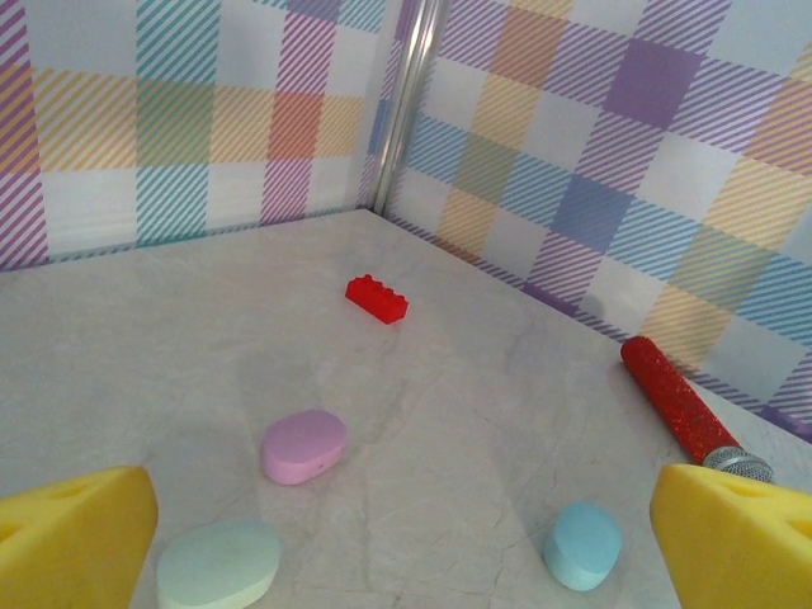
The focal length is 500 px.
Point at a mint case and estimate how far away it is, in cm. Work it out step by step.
Position in the image: (218, 565)
Edges: (157, 563), (278, 563)
Apparent size = 278 - 157 = 121 px
Physical size ≈ 5.7 cm
Distance = focal length * physical size / apparent size = 500 * 5.7 / 121 = 23.6 cm
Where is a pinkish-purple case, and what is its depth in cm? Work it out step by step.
Position in the image: (305, 445)
Edges: (261, 464), (345, 427)
Apparent size = sqrt((345 - 261)^2 + (464 - 427)^2) = 92 px
Physical size ≈ 5.9 cm
Distance = focal length * physical size / apparent size = 500 * 5.9 / 92 = 32.1 cm
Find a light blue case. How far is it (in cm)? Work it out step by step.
Position in the image: (582, 544)
Edges: (551, 531), (615, 563)
Apparent size = sqrt((615 - 551)^2 + (563 - 531)^2) = 72 px
Physical size ≈ 4.2 cm
Distance = focal length * physical size / apparent size = 500 * 4.2 / 72 = 29.2 cm
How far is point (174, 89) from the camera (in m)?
0.507
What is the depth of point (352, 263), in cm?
63.5
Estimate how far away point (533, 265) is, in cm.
76.9
